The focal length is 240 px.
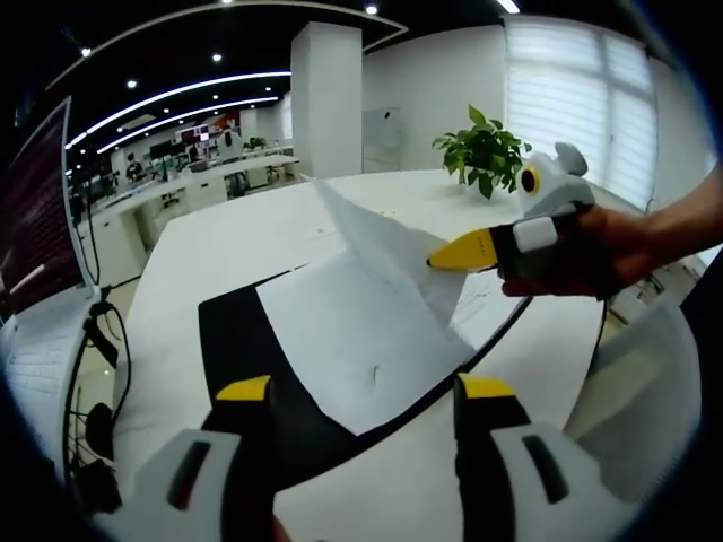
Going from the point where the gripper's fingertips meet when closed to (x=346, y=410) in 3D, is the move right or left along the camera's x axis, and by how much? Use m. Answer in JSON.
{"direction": "left", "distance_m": 0.021}

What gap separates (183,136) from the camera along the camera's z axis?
3041mm

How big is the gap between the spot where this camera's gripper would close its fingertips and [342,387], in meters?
0.133

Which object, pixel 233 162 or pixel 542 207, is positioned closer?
pixel 542 207

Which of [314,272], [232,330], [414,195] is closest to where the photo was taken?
[232,330]

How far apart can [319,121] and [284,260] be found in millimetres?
2606

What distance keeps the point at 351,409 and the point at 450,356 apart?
12.7cm

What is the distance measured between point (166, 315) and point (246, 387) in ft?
1.230

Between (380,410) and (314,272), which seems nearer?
(380,410)

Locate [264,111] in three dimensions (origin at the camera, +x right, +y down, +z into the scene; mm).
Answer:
(-3139, -5063, 5820)

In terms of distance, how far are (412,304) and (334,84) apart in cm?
296.5

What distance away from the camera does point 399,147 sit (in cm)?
305.5

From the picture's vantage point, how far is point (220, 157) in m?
3.404

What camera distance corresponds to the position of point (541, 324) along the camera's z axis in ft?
0.953

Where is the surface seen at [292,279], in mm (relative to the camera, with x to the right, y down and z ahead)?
(-123, 14, 395)

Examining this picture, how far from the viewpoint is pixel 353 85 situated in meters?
2.301

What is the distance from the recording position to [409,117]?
2702 mm

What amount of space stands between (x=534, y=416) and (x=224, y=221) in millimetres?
875

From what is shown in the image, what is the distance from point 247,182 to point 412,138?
133.08 inches

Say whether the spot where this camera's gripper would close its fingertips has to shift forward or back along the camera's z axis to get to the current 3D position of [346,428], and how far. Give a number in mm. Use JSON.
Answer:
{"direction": "forward", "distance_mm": 75}

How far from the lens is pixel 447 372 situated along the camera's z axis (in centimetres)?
23.6

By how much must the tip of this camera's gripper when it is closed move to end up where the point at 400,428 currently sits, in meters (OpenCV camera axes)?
(0.032, 0.093, 0.076)

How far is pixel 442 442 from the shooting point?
174mm

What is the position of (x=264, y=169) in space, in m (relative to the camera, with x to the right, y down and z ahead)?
(-2.096, -2.138, 4.408)

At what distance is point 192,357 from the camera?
246 mm

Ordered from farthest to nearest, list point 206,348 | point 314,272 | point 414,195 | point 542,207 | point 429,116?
point 429,116 → point 414,195 → point 314,272 → point 206,348 → point 542,207
